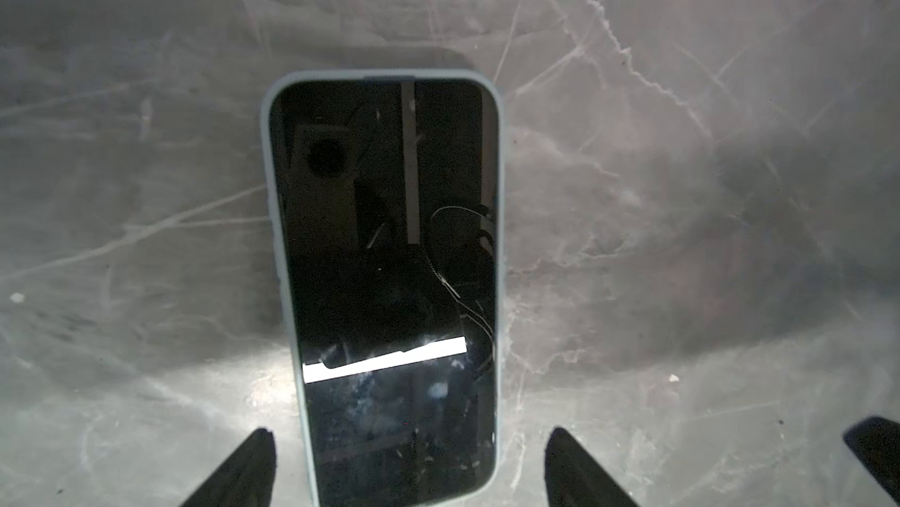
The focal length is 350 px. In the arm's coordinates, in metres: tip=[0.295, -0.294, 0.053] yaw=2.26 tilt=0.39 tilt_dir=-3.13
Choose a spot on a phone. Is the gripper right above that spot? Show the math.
Phone: at (382, 144)
Going straight down, the gripper lands at: (386, 385)
Error right in the image: about 0.000 m
Error up in the image: about 0.077 m
Image right, in the arm's axes = (cos(yaw), sin(yaw)) = (cos(2.26), sin(2.26)) = (-0.636, 0.772)
Image up, in the arm's axes = (-sin(yaw), cos(yaw)) = (-0.772, -0.636)
Move = error right * image right + error up * image up = 0.000 * (-0.636, 0.772) + 0.077 * (-0.772, -0.636) = (-0.059, -0.049) m
Goal = tip + move = (0.295, -0.294) + (-0.059, -0.049) = (0.236, -0.343) m
Length of the move = sqrt((-0.059)^2 + (-0.049)^2) = 0.077 m
Lined up (within 0.02 m)? 0.077 >= 0.02, so no
